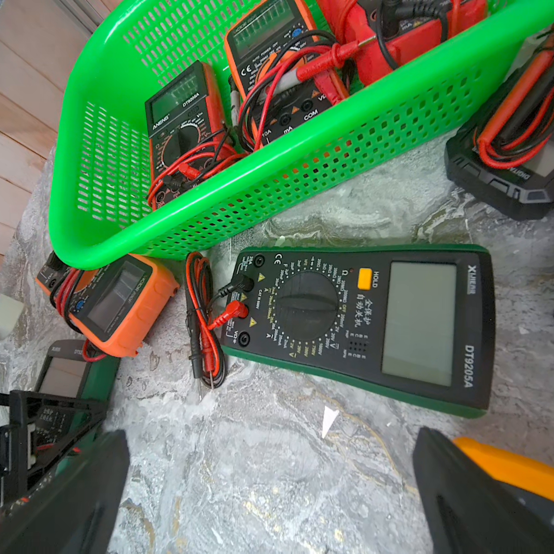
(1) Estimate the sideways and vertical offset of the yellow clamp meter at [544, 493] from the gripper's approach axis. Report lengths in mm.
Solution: To line the gripper up with the yellow clamp meter at [544, 493] in its own frame, it should move 114mm to the right and 49mm down.
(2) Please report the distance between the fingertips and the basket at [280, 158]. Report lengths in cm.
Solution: approx 12.9cm
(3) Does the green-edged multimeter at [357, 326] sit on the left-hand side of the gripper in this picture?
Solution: no
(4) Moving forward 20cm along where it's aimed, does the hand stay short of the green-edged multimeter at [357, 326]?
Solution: no
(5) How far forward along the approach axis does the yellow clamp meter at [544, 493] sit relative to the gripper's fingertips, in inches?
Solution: 0.7in in the pointing direction.
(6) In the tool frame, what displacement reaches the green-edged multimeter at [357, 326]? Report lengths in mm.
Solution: Shift 49mm to the right, 25mm down and 95mm forward.
